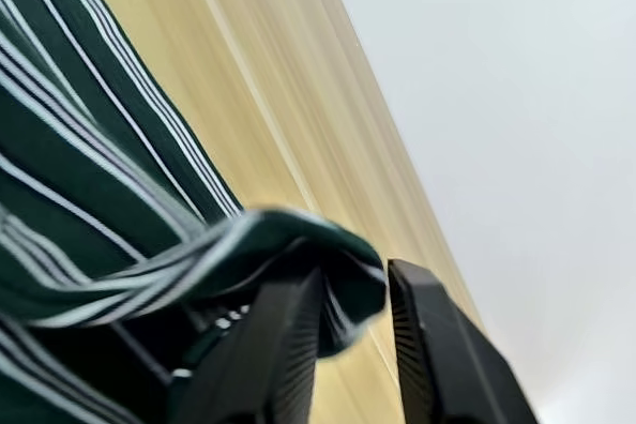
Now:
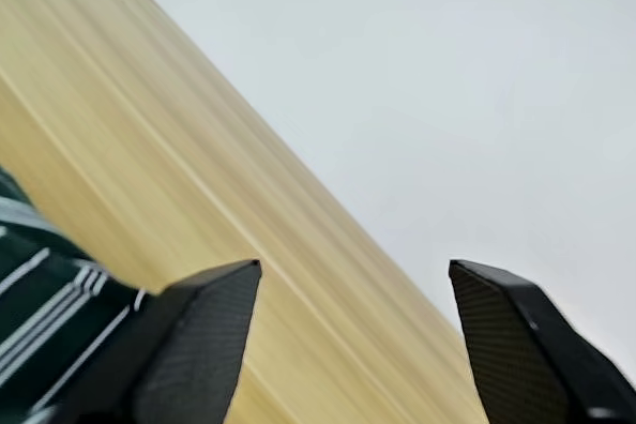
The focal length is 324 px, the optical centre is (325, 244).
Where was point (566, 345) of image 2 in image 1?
on the gripper
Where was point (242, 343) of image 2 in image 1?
on the gripper
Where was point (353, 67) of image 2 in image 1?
out of view
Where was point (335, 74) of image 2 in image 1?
out of view
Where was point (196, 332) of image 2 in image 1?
on the gripper
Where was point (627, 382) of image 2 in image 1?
on the gripper
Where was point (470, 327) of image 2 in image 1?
on the gripper
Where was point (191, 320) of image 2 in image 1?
on the gripper
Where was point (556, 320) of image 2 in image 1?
on the gripper
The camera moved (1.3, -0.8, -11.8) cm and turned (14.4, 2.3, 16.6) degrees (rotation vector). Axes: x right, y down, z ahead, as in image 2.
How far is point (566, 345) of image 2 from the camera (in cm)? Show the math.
Match in image 1: it moves with the camera, so can't triangulate
Depth: about 5.8 cm
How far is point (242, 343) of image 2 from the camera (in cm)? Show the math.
Match in image 1: it moves with the camera, so can't triangulate
Depth: about 9.1 cm
